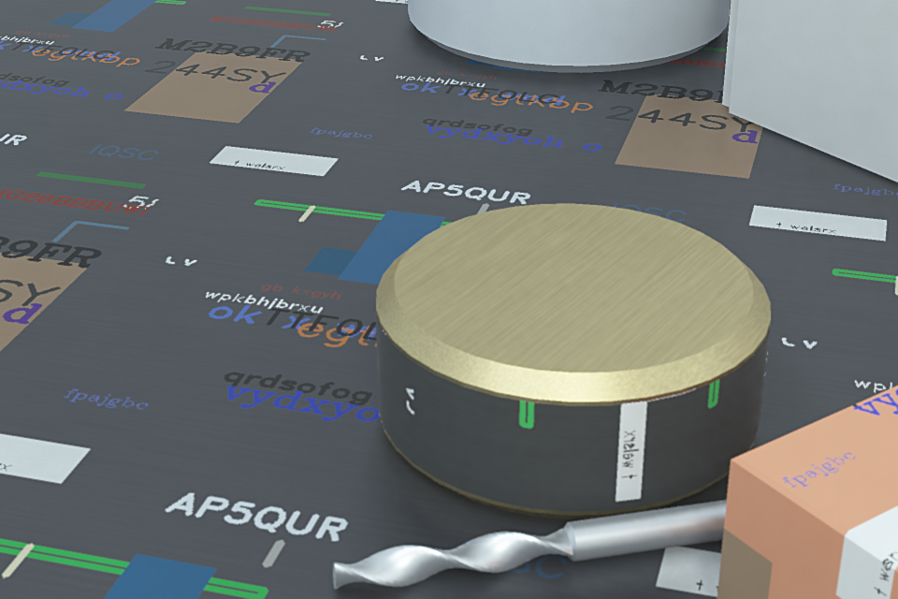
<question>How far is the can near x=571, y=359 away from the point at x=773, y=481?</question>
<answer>5.4 centimetres</answer>
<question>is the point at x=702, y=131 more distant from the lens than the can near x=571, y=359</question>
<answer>yes</answer>
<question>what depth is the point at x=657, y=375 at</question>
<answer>30.5 centimetres</answer>
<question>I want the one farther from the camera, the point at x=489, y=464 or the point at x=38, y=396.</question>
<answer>the point at x=38, y=396</answer>
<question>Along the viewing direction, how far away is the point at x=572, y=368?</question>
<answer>30.4 centimetres</answer>
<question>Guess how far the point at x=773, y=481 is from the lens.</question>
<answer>26.8 centimetres</answer>
